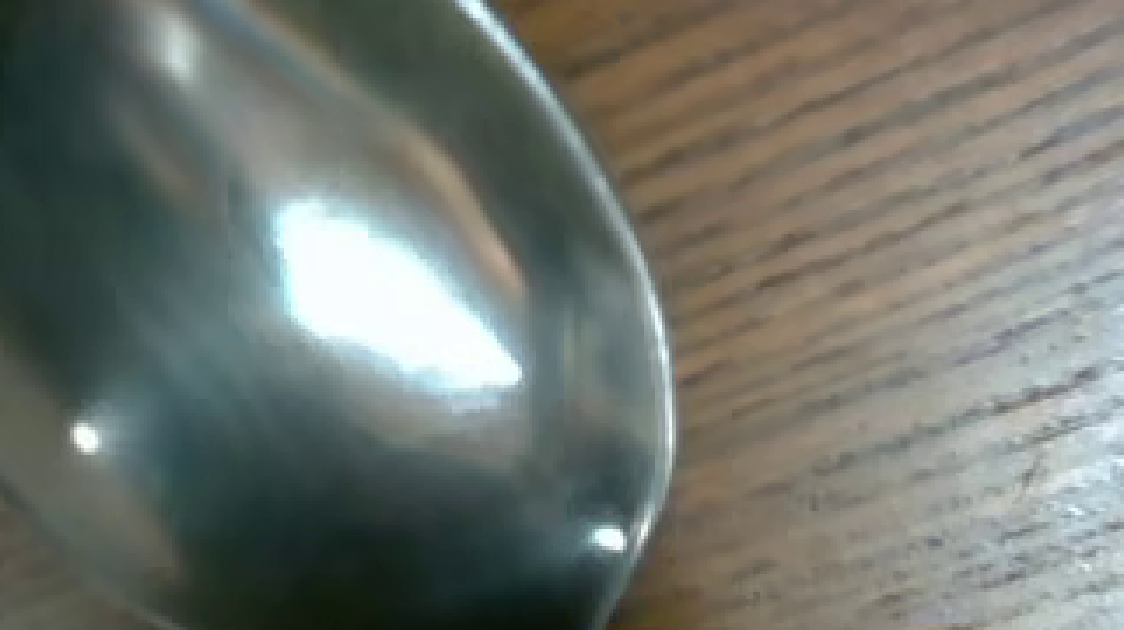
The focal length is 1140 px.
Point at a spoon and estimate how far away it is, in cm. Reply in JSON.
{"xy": [190, 173], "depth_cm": 7.3}
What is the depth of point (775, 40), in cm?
7.0
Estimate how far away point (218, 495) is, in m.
0.082
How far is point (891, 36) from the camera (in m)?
0.070
